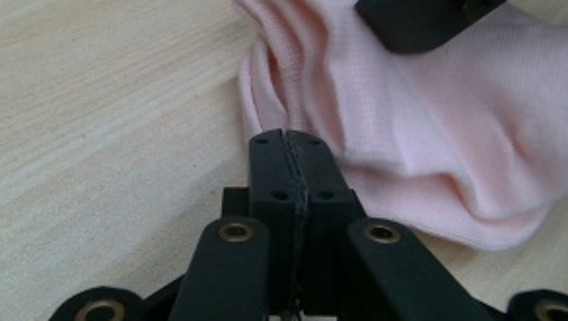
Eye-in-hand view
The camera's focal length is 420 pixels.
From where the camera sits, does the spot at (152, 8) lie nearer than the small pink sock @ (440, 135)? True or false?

false

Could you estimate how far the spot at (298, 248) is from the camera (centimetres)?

Somewhere near 6.5 cm.

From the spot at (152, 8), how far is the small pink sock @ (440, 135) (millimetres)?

approx 100 mm

